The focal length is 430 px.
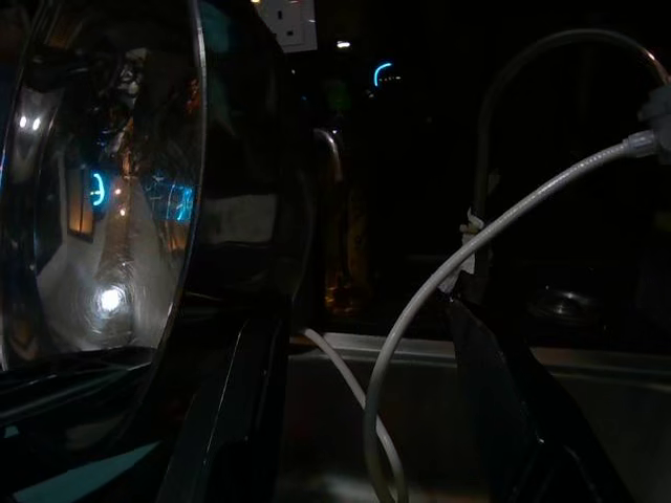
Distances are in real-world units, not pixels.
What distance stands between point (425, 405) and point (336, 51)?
421 millimetres

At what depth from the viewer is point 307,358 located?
19.11 inches

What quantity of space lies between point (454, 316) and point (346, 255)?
382mm

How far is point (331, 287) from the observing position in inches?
19.82

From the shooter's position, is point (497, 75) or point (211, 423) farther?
point (497, 75)

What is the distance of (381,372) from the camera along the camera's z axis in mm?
354

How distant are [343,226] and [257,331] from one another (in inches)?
15.53

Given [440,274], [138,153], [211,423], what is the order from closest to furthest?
1. [211,423]
2. [138,153]
3. [440,274]

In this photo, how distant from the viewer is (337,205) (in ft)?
1.545

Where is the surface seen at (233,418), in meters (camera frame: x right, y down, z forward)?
(-0.016, 0.028, 0.067)

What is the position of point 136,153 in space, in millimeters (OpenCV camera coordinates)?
(-97, -46, 204)

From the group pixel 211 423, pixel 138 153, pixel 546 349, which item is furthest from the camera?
pixel 546 349

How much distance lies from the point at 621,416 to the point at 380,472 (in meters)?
0.262

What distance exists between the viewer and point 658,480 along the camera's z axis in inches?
16.29

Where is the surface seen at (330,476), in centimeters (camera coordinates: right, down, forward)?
(-0.5, 27.4, 50.0)

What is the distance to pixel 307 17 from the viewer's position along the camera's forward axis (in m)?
0.479

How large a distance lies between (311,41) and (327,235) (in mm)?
228

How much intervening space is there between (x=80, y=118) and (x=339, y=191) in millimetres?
288

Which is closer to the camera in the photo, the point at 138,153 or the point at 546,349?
the point at 138,153

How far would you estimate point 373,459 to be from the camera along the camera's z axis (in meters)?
0.341

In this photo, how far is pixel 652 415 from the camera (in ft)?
1.345

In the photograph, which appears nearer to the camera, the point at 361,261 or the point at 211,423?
the point at 211,423

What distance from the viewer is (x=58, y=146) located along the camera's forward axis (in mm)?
218
